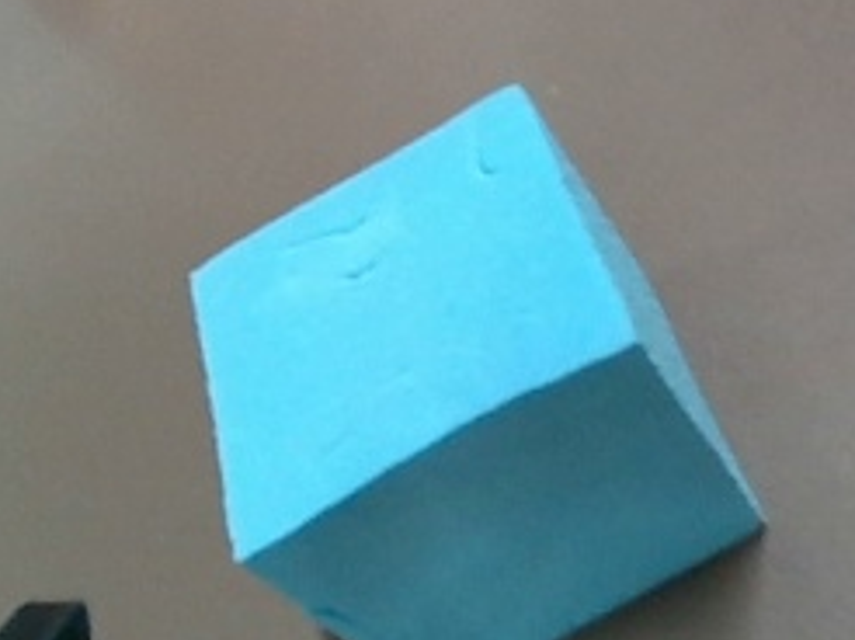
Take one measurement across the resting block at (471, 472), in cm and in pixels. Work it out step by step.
Actual size ≈ 8.1 cm
Opposite edges: (320, 199), (562, 637)
Apparent size = √((562 − 320)² + (637 − 199)²) = 500 px
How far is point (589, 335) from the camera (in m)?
0.182
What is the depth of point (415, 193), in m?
0.212
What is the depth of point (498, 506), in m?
0.193
